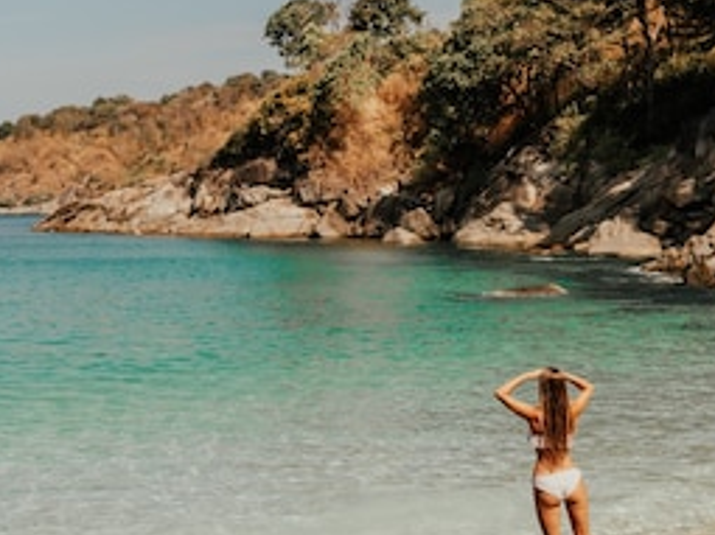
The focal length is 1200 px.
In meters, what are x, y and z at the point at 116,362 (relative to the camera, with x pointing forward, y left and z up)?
(24.42, 4.81, -1.92)

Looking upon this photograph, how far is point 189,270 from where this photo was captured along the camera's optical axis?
52695mm

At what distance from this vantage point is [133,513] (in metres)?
12.6

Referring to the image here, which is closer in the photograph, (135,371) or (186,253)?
(135,371)

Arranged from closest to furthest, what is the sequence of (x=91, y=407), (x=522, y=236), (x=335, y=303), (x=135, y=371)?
(x=91, y=407) → (x=135, y=371) → (x=335, y=303) → (x=522, y=236)

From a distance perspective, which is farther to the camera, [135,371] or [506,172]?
[506,172]

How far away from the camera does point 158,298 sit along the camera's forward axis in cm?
3922

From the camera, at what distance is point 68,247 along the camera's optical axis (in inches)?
2990

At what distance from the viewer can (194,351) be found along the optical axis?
25.9 meters

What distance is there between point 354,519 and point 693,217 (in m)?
41.1

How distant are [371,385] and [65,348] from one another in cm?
878

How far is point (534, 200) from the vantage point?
62763mm

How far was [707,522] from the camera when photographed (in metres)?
11.5

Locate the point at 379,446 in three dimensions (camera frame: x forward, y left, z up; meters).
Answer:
(15.72, -0.30, -2.36)

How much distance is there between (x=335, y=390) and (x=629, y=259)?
3329cm

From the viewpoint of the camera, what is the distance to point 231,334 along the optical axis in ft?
94.8

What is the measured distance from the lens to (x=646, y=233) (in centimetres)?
5257

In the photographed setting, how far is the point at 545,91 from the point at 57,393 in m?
51.9

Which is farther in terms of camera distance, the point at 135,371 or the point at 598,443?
the point at 135,371

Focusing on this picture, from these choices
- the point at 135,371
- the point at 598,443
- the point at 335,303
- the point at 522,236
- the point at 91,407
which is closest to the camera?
the point at 598,443

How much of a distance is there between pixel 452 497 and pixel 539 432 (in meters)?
4.66

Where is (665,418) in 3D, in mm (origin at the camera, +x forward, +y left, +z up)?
(16853, -4409, -2166)

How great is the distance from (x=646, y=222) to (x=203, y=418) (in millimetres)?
38076
